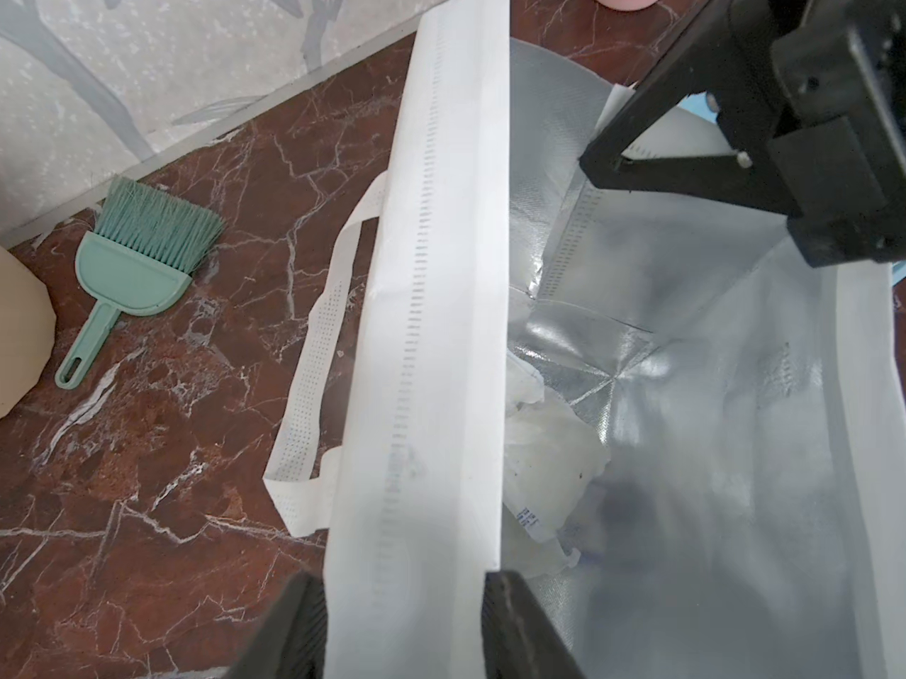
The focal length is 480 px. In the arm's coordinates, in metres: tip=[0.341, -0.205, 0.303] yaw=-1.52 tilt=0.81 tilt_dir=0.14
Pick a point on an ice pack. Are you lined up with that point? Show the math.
Ice pack: at (549, 439)
Going straight down, the gripper lands at: (405, 590)
Error right in the picture ≈ 0.081 m
Error up in the picture ≈ 0.056 m
Picture right, in the arm's axes = (cos(yaw), sin(yaw)) = (cos(-1.52), sin(-1.52)) = (0.051, -0.999)
Picture up, in the arm's axes = (-sin(yaw), cos(yaw)) = (0.999, 0.051)
Move = error right * picture right + error up * picture up = 0.081 * (0.051, -0.999) + 0.056 * (0.999, 0.051) = (0.060, -0.078) m
New position = tip + move = (0.341, -0.205) + (0.060, -0.078) = (0.401, -0.283) m
Length of the move = sqrt(0.060^2 + (-0.078)^2) = 0.098 m
Lined up (within 0.02 m)? 0.098 >= 0.02, so no
